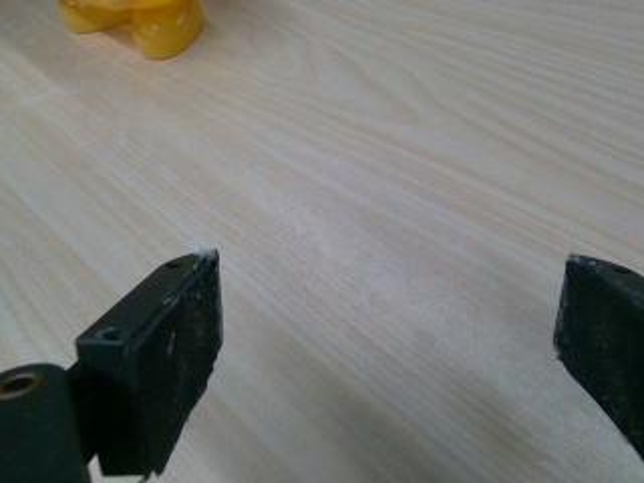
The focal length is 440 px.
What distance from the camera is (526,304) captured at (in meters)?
0.136

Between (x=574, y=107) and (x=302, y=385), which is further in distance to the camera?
(x=574, y=107)

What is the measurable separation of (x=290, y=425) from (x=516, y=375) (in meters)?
0.067

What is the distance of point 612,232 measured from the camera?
0.145 metres

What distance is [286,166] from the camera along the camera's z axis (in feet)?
0.592

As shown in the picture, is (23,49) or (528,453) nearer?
(528,453)

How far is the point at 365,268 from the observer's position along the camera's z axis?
5.93 inches

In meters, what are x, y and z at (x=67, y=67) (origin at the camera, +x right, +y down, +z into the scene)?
(-0.135, -0.093, 0.239)

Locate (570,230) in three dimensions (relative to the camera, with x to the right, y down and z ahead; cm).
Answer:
(8.7, -0.4, 14.8)

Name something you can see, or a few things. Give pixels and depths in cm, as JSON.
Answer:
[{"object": "bowl", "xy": [135, 21], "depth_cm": 22.3}]

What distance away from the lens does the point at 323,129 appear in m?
0.190

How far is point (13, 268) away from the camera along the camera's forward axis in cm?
16.9

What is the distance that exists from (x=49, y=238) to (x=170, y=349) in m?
0.133

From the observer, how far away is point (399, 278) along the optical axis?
147 millimetres

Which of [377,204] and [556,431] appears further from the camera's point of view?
[377,204]

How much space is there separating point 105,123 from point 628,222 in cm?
22.3

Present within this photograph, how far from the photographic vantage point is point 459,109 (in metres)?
0.186

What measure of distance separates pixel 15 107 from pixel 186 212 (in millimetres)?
124
